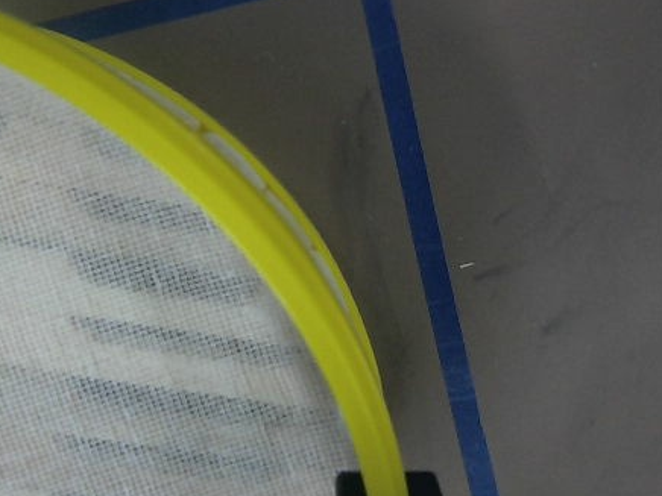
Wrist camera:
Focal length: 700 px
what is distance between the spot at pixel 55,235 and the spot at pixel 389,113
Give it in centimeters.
13.1 centimeters
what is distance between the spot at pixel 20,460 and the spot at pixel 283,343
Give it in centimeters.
7.3 centimeters
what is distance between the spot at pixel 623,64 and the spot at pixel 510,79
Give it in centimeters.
4.0 centimeters
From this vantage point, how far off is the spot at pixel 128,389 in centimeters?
16.2 centimeters
